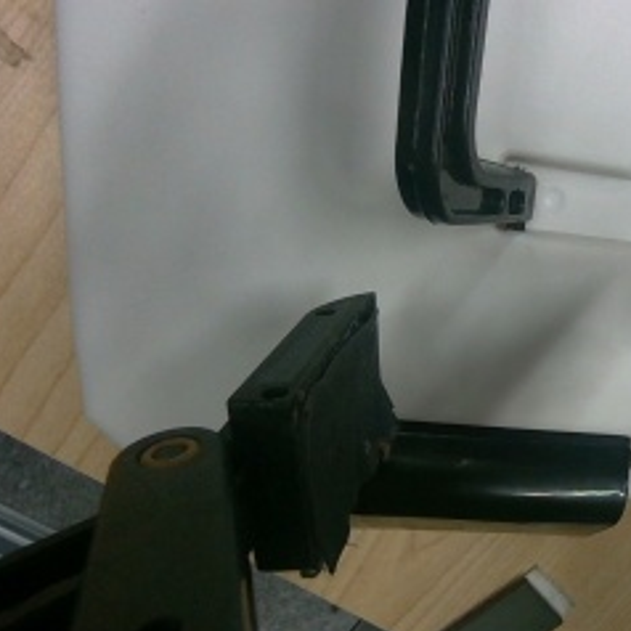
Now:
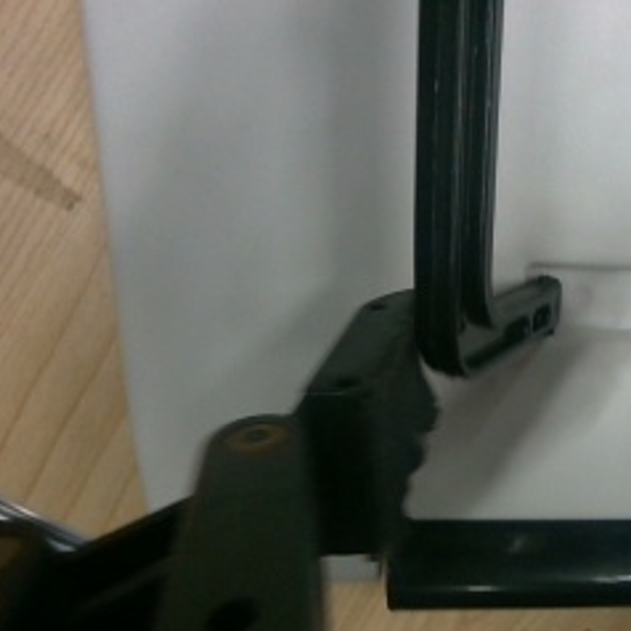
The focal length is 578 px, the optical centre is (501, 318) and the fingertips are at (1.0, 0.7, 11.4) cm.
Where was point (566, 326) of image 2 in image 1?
[538, 228]
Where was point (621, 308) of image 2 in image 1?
[594, 214]
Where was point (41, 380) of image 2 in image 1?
out of view
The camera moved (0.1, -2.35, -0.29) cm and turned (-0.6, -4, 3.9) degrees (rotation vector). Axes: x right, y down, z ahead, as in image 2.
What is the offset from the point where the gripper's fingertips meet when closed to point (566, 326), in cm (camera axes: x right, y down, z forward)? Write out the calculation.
Match in image 1: (538, 228)
Lens distortion: small
With the camera's turn undone = (538, 228) rotated by (0.6, 4, -3.9) degrees = (572, 217)
Parallax in y = 217 - 326 = -109 px
Pixels from centre = 217 - 318 = -101 px
Depth = (focal length * move down - pixels from centre * move ahead) / parallax = (578 * (-2.35) - (-101) * (-0.29)) / (-109) = (-1358.3 - 29.29) / (-109) = -1387.59 / (-109) = 12.7 cm
Right of the camera = (x - centre x) * depth / focal length = (566 - 501) * 12.7 / 578 = 1.4 cm
Down from the camera = (y - centre y) * depth / focal length = (326 - 318) * 12.7 / 578 = 0.2 cm
Offset = (right, down, depth) - fingertips = (1.4, 0.2, 12.7) - (1.0, 0.7, 11.4) = (0.4, -0.5, 1.3) cm
Between the fingers? no
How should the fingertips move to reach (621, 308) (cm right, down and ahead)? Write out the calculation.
Match in image 1: (594, 214)
Lens distortion: small
With the camera's turn undone = (594, 214) rotated by (0.6, 4, -3.9) degrees = (628, 199)
Parallax in y = 199 - 308 = -109 px
Pixels from centre = 199 - 318 = -119 px
Depth = (focal length * move down - pixels from centre * move ahead) / parallax = (578 * (-2.35) - (-119) * (-0.29)) / (-109) = (-1358.3 - 34.51) / (-109) = -1392.81 / (-109) = 12.8 cm
Right of the camera = (x - centre x) * depth / focal length = (621 - 501) * 12.8 / 578 = 2.7 cm
Down from the camera = (y - centre y) * depth / focal length = (308 - 318) * 12.8 / 578 = -0.2 cm
Offset = (right, down, depth) - fingertips = (2.7, -0.2, 12.8) - (1.0, 0.7, 11.4) = (1.7, -0.9, 1.4) cm
Between the fingers? no
